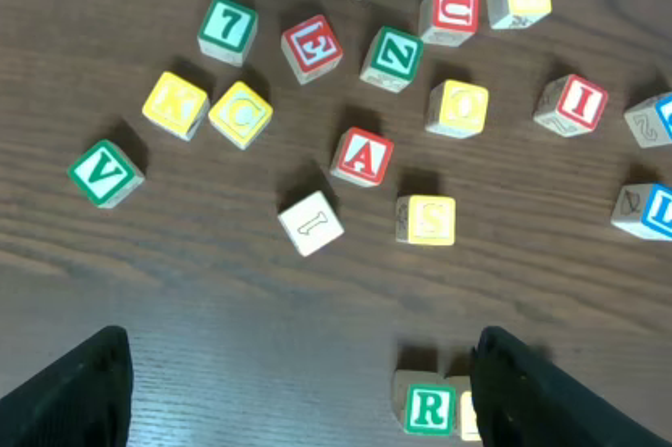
Query: If a pointer moved straight across the picture from left to right, would it pass the pale block at (x=310, y=221) before the green block at (x=432, y=397)?
Result: Yes
Query: To grab the green cube at (x=396, y=49), should the gripper head right or left in the camera's view?
Result: Right
Query: To wedge a folded napkin into the gap between the green block at (x=432, y=397) and the pale block at (x=310, y=221), which side of the green block at (x=432, y=397) should it go against, from the camera's view: left or right?
Result: Left
